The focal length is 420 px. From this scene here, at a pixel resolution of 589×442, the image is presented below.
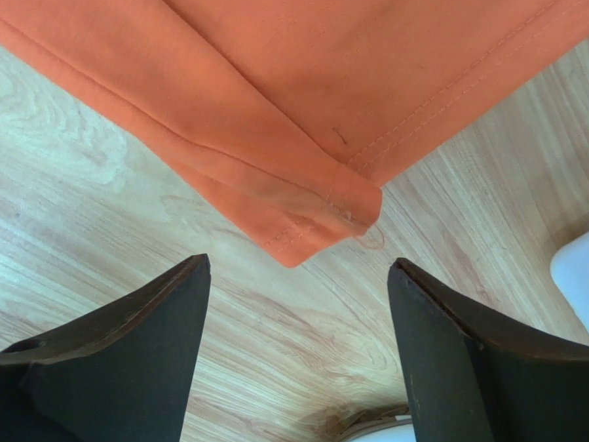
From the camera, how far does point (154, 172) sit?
17.3cm

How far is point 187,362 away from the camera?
0.123 meters

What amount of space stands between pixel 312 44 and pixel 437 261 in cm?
13.3

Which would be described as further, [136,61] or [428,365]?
[136,61]

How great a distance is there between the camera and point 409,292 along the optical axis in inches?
4.61

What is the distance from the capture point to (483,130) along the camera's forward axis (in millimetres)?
181

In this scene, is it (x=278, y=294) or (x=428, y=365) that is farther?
(x=278, y=294)

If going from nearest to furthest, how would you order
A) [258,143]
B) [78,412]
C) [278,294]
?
[78,412], [258,143], [278,294]

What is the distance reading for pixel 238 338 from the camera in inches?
9.55

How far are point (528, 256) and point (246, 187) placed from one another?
165mm

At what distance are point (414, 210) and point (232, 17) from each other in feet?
0.388

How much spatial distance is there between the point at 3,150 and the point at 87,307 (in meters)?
0.089

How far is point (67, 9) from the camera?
0.133 m

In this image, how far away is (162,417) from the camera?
0.331 ft

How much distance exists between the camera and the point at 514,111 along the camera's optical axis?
0.580 ft

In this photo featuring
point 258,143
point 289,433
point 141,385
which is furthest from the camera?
point 289,433

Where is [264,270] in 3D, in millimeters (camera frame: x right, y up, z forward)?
(-15, -25, 214)

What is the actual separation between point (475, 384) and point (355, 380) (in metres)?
0.226

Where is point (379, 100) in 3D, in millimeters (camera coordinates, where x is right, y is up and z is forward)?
(34, 48, 166)

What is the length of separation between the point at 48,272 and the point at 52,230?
2.6cm

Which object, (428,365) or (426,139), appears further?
(426,139)

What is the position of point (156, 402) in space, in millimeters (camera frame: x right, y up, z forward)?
(-31, -41, 97)

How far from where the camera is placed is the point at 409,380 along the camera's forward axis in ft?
0.389
